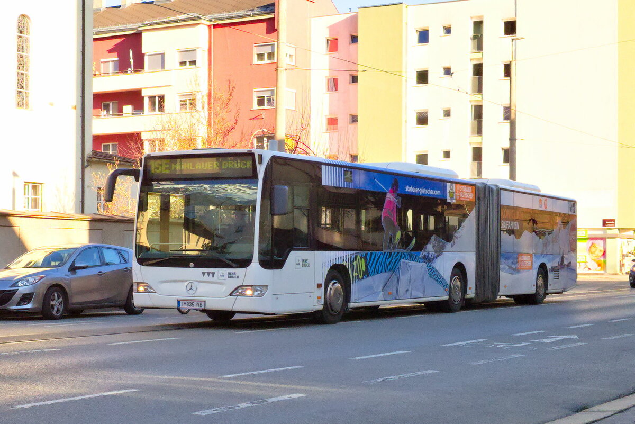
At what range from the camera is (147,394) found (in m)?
8.20

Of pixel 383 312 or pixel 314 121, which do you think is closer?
pixel 383 312

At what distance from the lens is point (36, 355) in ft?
35.7

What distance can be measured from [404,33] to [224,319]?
1762 inches

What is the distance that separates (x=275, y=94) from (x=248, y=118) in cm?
3762

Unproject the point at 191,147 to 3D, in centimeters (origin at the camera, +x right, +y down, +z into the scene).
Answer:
(-564, -290, 4212)

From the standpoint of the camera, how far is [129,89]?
6138cm

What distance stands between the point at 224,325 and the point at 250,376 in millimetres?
6615

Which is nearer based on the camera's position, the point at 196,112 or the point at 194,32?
the point at 196,112

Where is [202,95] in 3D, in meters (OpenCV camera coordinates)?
(-5.49, -5.58, 44.81)

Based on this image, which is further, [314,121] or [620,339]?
[314,121]

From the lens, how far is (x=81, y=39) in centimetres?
3344

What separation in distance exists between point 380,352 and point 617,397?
368 centimetres

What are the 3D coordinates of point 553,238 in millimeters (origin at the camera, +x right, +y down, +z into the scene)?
(6687, 749, 26578)

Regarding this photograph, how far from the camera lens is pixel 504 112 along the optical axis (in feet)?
186

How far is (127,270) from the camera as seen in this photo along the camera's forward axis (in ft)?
65.4

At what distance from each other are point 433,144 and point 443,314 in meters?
39.9

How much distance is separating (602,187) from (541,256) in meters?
31.4

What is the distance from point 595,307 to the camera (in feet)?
76.0

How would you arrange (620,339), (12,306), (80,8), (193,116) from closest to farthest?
(620,339), (12,306), (80,8), (193,116)

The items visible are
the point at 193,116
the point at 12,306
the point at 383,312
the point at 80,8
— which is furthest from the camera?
the point at 193,116

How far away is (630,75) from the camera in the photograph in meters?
54.6

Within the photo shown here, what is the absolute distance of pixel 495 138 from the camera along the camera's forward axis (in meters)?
57.1
